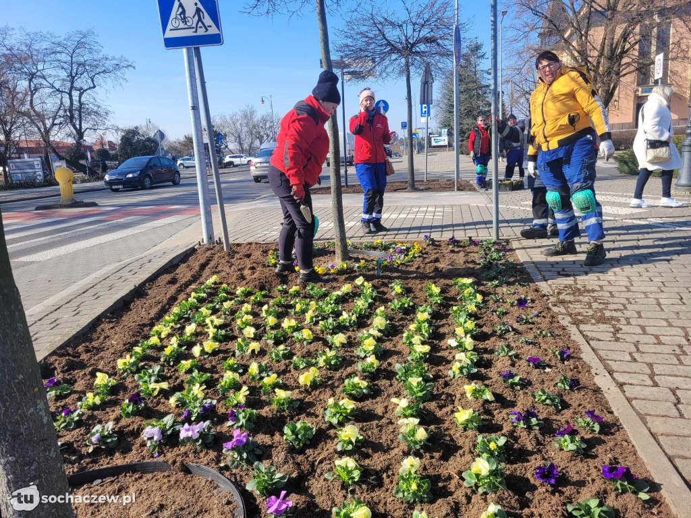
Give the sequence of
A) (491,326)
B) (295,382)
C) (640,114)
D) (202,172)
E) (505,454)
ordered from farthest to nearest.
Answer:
(640,114)
(202,172)
(491,326)
(295,382)
(505,454)

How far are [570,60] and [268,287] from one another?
32778 millimetres

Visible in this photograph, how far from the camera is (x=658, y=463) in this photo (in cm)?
211

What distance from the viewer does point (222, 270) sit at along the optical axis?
18.5ft

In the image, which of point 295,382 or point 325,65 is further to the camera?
point 325,65

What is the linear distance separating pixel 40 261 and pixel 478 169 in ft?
35.9

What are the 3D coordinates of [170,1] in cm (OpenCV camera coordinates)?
(-210, -310, 602)

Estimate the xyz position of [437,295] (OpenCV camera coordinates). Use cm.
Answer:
(79, 31, 429)

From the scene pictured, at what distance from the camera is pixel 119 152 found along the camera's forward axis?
52.9 metres

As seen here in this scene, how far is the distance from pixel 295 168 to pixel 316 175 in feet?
1.26

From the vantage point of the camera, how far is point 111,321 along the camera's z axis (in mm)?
4434

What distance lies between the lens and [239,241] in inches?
297

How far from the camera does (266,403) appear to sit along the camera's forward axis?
283cm

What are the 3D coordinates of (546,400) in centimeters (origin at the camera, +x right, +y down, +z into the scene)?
(104, 74, 260)

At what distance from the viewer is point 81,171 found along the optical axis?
47531 millimetres

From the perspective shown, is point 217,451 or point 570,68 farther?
point 570,68

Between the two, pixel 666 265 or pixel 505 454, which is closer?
pixel 505 454

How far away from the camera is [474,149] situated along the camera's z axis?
46.5ft

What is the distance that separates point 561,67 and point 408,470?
4878 millimetres

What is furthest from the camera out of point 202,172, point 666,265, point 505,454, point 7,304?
point 202,172

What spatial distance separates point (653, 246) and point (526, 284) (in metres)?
2.30

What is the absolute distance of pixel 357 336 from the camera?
353 centimetres

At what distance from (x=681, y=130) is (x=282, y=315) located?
43.9 meters
